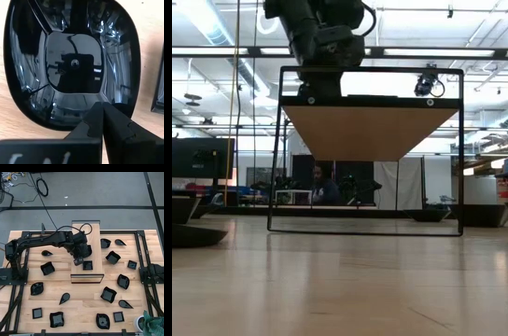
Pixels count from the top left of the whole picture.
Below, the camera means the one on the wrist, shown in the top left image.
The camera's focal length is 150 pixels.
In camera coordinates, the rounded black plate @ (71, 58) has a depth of 11.9 cm.
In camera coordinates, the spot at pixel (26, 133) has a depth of 11.7 cm.
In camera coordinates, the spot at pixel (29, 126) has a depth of 11.8 cm.
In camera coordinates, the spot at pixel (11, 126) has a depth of 11.7 cm.
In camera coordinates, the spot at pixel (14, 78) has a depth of 11.5 cm.
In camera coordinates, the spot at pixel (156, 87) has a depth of 11.5 cm.
